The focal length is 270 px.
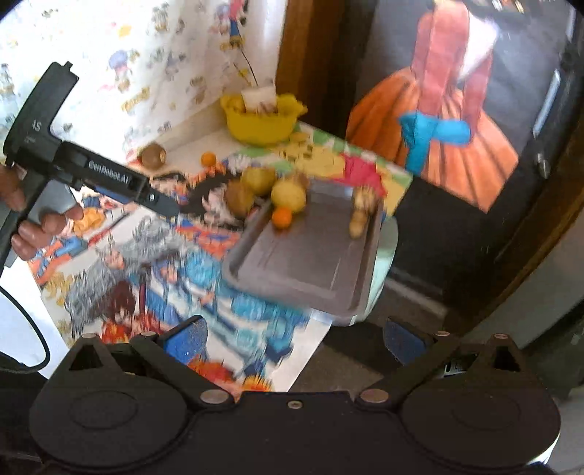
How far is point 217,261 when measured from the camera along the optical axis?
0.392 metres

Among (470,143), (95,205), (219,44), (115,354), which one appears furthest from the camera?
(470,143)

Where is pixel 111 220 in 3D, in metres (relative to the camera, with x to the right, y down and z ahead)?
(-0.330, -0.057, 0.409)

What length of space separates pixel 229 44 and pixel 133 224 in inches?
19.28

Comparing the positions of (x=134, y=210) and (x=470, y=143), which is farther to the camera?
(x=470, y=143)

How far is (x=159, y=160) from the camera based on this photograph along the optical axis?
51.5 cm

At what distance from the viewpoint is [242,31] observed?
0.535 metres

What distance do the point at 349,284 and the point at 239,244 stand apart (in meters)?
0.173

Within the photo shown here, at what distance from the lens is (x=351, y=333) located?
105.4 cm

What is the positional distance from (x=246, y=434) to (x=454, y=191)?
1.011m

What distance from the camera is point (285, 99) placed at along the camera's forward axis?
2.208ft

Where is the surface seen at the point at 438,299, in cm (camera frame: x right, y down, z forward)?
(67.6, 22.3, 114.7)

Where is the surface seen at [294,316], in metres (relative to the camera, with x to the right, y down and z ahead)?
(0.000, 0.082, 0.341)

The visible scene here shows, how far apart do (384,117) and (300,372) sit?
83.8 cm

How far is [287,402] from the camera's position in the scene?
0.180 ft

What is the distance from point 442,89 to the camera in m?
0.644

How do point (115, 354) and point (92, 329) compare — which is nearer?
point (115, 354)

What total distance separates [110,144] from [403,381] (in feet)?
1.855

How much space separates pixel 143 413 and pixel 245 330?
28.7cm

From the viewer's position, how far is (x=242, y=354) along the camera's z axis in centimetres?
30.1

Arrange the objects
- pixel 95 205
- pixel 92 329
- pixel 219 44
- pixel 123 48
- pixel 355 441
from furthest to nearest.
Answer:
pixel 219 44 → pixel 95 205 → pixel 123 48 → pixel 92 329 → pixel 355 441

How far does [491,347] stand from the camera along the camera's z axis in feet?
0.226
